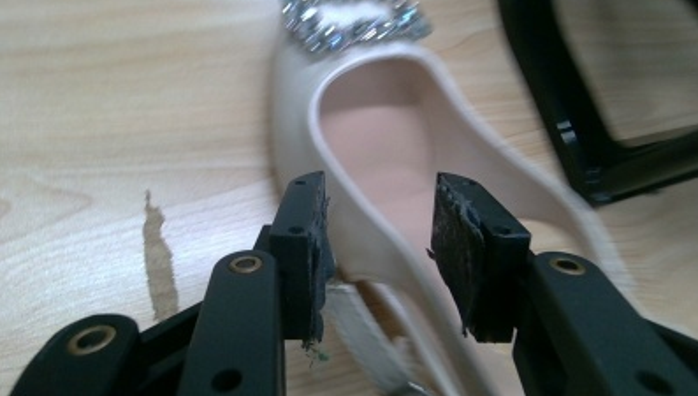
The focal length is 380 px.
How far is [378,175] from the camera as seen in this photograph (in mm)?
180

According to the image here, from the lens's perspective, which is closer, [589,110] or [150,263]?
[150,263]

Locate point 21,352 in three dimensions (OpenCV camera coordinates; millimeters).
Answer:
(-106, 50, 120)

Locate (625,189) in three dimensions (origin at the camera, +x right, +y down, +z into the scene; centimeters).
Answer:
(14.5, -0.5, 20.2)

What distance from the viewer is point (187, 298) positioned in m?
0.140

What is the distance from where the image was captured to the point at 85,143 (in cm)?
14.4

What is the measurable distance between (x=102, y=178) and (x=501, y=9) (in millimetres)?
244

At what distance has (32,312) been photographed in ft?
0.408

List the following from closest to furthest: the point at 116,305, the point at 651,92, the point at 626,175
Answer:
the point at 116,305, the point at 626,175, the point at 651,92

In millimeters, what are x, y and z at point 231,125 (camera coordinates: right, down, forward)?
(-51, -31, 165)

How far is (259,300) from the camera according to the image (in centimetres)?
6.3

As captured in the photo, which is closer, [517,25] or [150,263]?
[150,263]

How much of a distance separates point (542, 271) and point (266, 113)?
135 mm

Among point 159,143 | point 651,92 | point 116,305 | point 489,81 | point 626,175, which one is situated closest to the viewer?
point 116,305

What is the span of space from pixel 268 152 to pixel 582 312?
0.134 metres

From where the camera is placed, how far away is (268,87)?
0.176m

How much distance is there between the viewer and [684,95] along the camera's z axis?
11.14 inches

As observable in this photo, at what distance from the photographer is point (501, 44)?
9.31 inches

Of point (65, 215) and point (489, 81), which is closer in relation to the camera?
point (65, 215)

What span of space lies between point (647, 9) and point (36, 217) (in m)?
0.415

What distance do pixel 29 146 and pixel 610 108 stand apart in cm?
31.4

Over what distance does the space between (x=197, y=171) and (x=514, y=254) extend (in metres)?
0.125

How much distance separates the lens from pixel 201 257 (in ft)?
0.479
